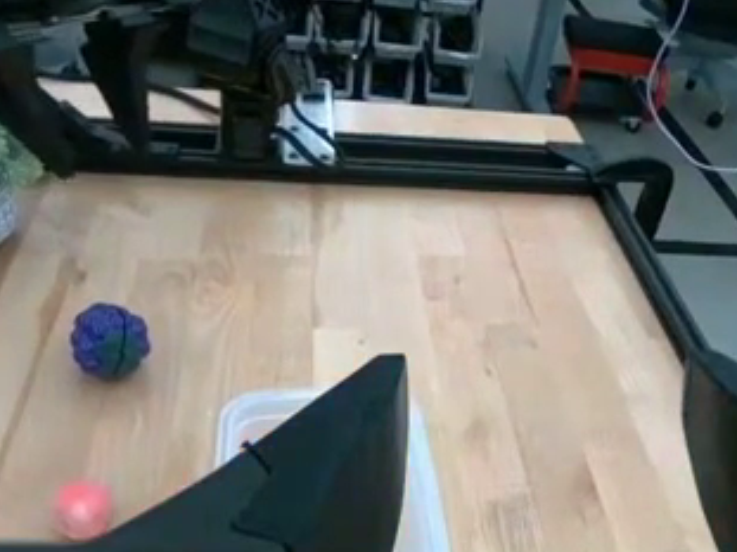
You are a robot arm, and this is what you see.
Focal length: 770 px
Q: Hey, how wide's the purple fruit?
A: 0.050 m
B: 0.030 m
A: A
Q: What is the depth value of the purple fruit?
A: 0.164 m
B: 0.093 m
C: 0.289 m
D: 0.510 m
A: D
